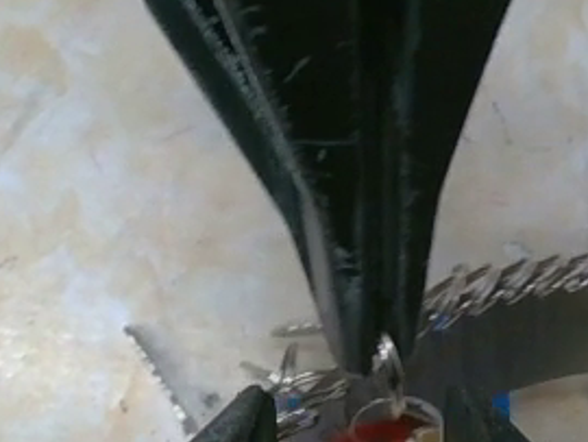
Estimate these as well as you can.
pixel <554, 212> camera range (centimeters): 23
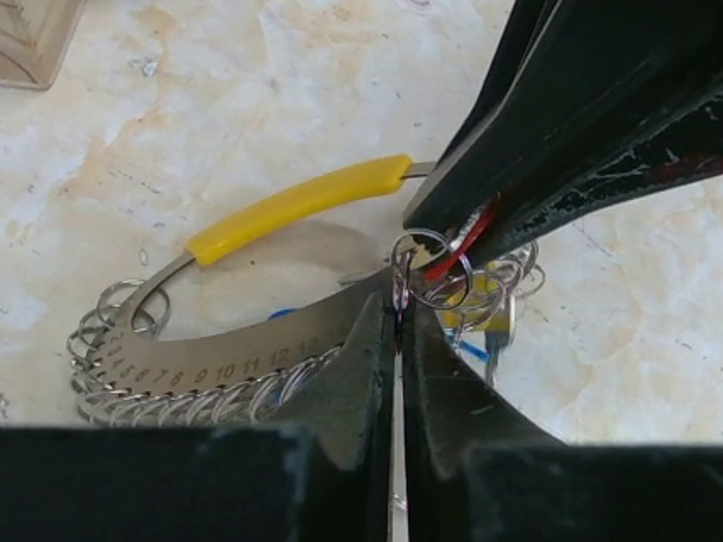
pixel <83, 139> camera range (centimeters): 25
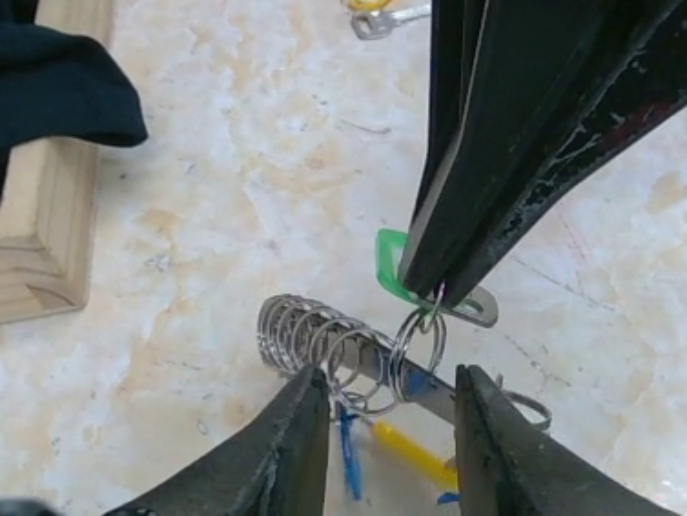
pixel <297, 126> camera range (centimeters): 37
